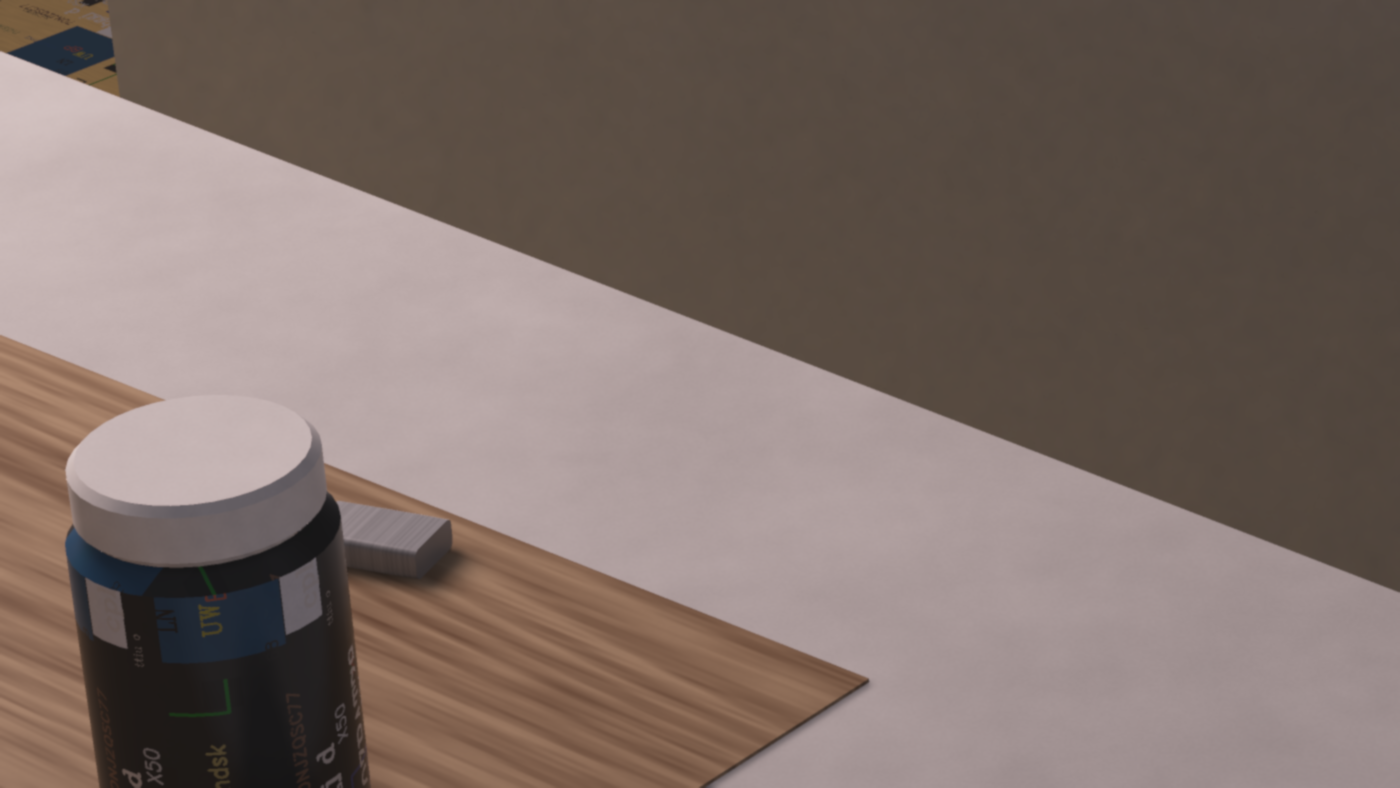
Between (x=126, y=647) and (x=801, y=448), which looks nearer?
(x=126, y=647)

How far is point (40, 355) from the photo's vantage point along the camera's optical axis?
48.40 inches

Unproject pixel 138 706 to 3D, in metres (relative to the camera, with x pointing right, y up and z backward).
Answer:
(-0.122, -0.068, -0.958)

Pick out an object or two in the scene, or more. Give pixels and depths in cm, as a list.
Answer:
- jar (213, 600): 94.2 cm

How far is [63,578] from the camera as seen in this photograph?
111.3cm

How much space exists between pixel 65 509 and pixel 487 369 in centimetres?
12.8

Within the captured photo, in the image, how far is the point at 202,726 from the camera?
95.6 cm

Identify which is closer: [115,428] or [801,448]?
[115,428]

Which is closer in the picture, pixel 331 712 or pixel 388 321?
pixel 331 712

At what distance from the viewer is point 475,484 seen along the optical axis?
114.7 centimetres

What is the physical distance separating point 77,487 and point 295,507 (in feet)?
0.155

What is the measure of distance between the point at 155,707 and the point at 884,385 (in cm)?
61.7

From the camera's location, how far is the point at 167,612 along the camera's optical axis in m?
0.944

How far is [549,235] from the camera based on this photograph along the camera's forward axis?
1648 millimetres

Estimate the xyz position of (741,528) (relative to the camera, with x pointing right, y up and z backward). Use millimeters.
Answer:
(10, -34, -1117)

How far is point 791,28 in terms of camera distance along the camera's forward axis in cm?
150.8

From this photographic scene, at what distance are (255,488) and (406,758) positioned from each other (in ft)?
0.359

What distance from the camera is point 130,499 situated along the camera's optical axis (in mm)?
940
